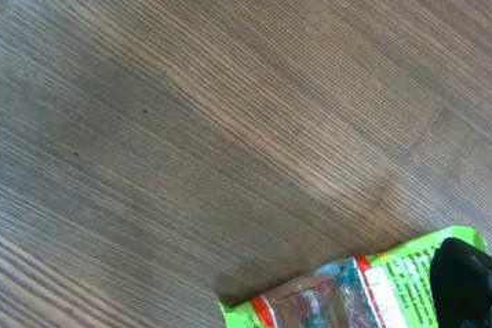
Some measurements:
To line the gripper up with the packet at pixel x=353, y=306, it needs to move 3.4 inches right.
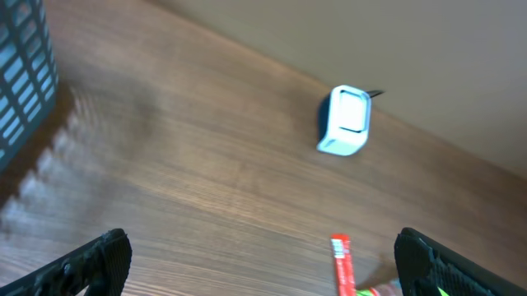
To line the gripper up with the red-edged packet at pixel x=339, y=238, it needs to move 5.5 inches right.
